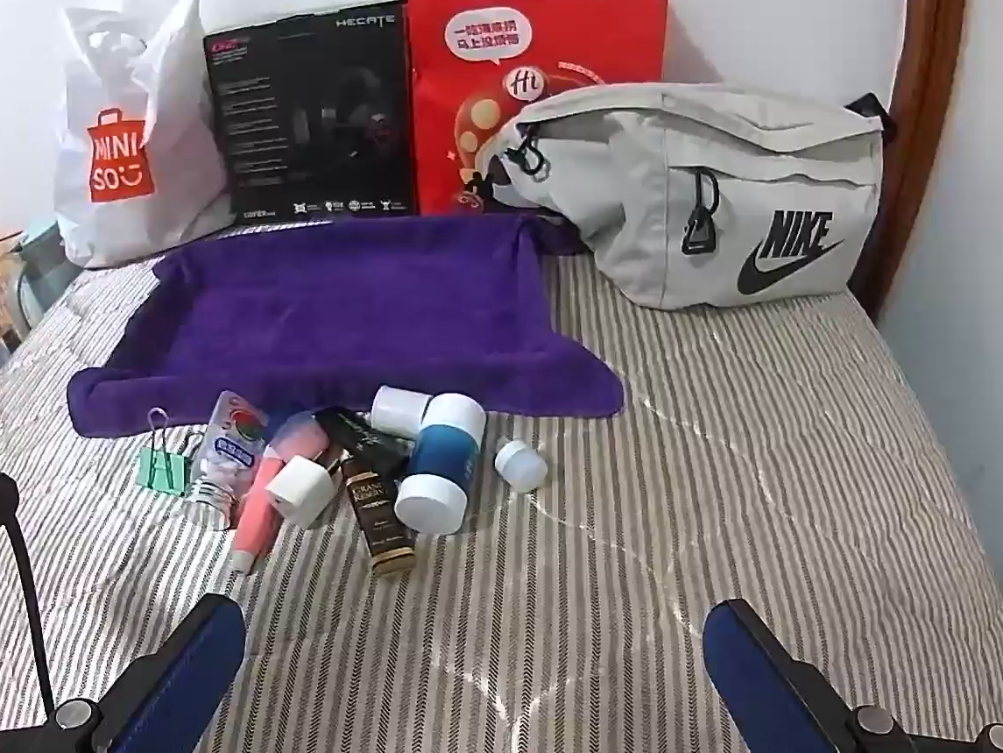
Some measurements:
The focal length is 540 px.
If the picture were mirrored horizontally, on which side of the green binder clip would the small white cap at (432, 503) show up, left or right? left
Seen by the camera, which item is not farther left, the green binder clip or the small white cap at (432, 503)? the small white cap
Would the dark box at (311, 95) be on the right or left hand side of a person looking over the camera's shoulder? left
